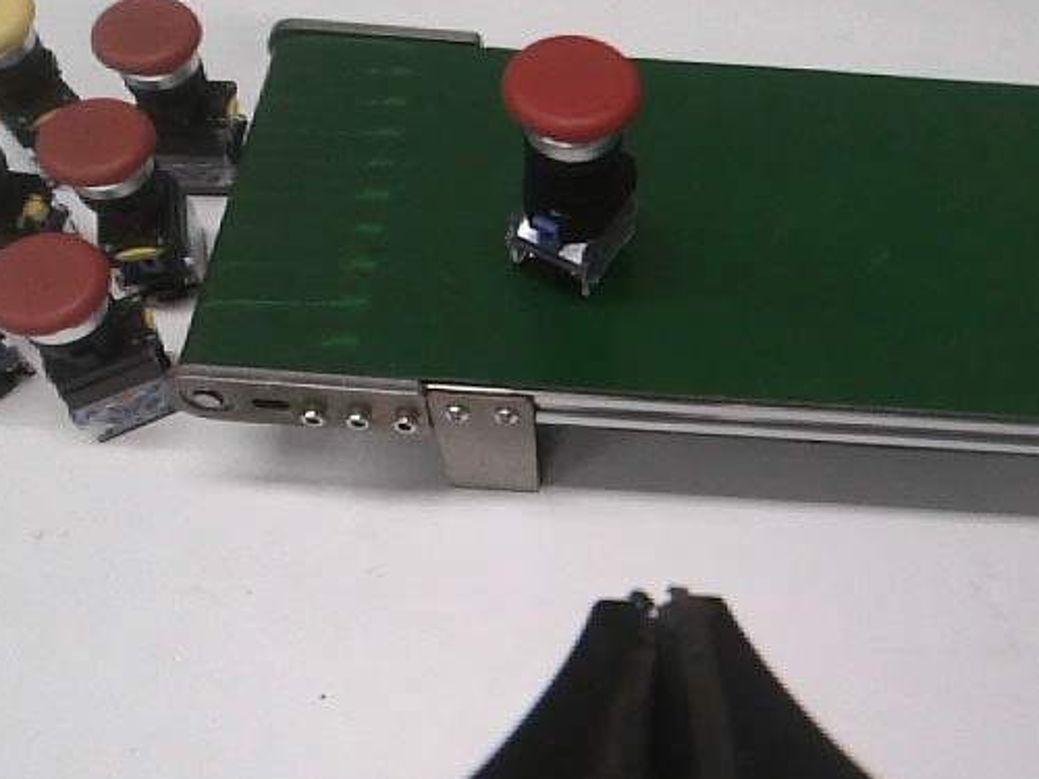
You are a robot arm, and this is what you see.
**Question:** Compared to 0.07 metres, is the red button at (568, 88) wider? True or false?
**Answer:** False

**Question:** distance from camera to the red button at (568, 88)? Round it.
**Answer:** Approximately 0.29 metres

